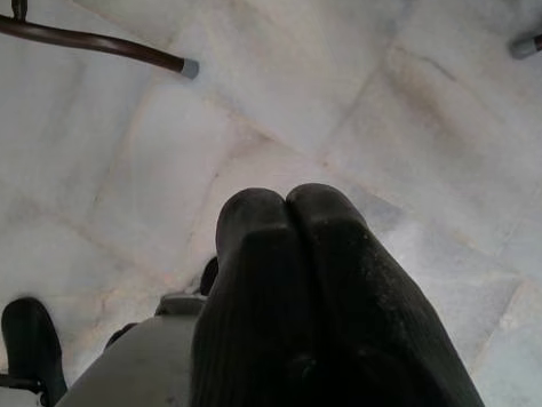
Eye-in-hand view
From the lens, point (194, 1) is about 665 millimeters away.
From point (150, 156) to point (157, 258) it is 147 millimeters.
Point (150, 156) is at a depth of 651 millimeters.
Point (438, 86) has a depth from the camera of 663 millimeters.
